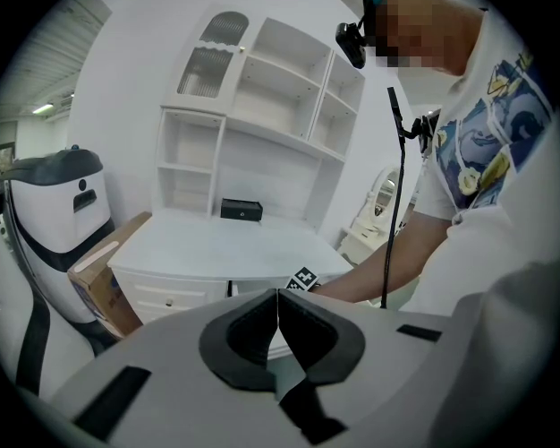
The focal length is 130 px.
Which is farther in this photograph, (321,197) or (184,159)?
(321,197)

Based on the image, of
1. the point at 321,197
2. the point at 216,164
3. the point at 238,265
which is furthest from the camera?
the point at 321,197

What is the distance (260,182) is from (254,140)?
255mm

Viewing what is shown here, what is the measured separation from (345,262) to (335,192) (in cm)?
41.4

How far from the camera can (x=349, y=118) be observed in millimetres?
629

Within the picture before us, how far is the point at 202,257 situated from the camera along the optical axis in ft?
1.318

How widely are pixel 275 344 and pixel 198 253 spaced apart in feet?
1.180

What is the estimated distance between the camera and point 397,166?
3.763 ft

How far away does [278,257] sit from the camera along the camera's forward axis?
52.7 centimetres

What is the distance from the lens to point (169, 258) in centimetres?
34.4

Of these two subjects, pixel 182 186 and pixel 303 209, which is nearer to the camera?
pixel 182 186

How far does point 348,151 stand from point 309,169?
287mm

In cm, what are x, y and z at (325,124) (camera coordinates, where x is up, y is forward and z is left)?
(66.0, 75.7, -30.3)

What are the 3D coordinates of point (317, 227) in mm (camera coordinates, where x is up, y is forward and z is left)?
(-22, 907, -254)

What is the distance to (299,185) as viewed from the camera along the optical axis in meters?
0.915

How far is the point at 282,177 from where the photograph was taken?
33.60 inches

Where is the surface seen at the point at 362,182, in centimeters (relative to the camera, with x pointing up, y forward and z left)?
(37.6, 108.4, -74.9)

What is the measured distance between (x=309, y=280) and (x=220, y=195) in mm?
701

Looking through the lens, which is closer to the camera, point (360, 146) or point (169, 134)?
point (169, 134)

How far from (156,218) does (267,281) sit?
1.905 ft

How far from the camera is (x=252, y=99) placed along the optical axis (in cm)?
57.9

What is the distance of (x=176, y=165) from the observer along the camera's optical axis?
459 millimetres

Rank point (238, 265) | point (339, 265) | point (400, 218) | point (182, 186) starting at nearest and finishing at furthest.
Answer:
point (238, 265)
point (339, 265)
point (182, 186)
point (400, 218)
